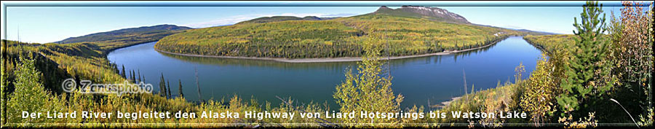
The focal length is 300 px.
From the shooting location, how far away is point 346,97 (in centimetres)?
831

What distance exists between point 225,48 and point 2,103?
68.0 metres

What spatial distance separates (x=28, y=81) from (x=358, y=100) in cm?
785

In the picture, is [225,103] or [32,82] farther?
[225,103]

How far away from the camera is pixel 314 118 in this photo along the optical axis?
9.62 m

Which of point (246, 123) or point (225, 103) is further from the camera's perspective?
point (225, 103)

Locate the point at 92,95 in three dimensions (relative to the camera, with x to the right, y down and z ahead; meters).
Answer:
(-10.84, 1.41, 14.01)

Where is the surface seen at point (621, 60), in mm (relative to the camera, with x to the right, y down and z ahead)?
(9473, -141, 9758)

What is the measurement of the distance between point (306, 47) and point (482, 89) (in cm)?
3882

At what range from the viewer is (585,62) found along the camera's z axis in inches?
387

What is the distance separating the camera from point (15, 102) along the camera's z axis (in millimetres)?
6441

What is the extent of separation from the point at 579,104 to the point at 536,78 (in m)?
1.89

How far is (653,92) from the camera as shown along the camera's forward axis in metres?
7.59

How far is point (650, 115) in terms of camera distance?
6.02 m

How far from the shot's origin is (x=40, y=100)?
678cm

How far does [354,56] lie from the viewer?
2232 inches

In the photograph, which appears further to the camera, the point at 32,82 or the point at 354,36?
the point at 354,36

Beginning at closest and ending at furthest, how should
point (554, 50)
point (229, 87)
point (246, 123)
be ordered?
point (246, 123) → point (554, 50) → point (229, 87)

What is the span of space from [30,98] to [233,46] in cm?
6848

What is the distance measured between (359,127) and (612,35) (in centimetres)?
1002

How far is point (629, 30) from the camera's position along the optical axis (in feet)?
30.8

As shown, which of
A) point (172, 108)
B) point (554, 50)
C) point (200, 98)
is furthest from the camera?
point (200, 98)

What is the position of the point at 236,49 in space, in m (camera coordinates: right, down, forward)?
(-21.16, -3.57, 70.81)
